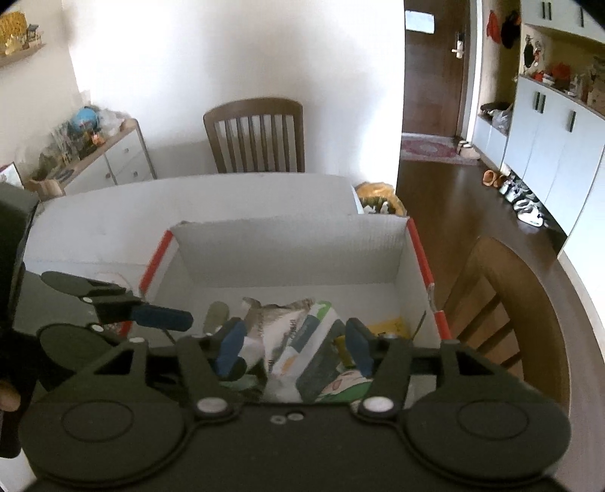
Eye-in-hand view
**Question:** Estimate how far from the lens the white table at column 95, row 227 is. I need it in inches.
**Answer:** 21.4

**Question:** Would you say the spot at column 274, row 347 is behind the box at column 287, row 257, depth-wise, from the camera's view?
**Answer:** No

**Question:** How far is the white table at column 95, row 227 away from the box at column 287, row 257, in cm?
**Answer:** 51.8

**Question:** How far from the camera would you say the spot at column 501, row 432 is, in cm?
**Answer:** 3.8

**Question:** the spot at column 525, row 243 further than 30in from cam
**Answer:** Yes

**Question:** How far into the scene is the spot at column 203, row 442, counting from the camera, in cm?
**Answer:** 4.4

